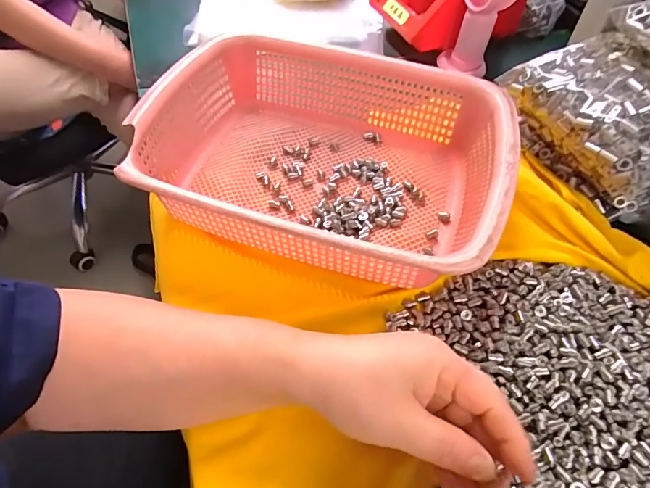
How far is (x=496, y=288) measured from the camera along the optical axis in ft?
1.13

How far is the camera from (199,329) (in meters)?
0.26

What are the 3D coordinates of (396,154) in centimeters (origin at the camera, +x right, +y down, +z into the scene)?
(7.0, -8.8, 43.3)

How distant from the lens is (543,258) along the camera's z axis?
0.37 meters

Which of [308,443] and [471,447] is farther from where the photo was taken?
[308,443]

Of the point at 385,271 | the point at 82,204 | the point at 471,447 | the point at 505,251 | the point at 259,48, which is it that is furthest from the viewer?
the point at 82,204

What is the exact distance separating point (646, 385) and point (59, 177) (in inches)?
58.79

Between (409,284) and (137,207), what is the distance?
1.31 m

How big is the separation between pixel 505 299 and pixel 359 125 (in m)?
0.22

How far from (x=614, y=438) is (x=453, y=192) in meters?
0.22

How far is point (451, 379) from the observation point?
0.22 m

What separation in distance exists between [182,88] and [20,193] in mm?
1170

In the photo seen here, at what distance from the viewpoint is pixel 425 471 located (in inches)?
10.68

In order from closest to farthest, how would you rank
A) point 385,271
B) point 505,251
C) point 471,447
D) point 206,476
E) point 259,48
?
point 471,447 < point 206,476 < point 385,271 < point 505,251 < point 259,48

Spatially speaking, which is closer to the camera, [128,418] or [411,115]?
[128,418]

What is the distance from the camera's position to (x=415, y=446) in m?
0.22

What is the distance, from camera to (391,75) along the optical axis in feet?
1.35

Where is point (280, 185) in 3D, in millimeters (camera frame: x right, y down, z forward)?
(-43, -54, 407)

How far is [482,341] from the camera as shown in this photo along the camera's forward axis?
0.31m

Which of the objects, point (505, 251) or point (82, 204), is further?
point (82, 204)

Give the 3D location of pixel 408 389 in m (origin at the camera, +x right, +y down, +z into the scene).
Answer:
(0.042, 0.074, 0.220)

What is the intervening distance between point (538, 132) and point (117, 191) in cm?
130.7

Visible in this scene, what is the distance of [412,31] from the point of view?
0.55 meters
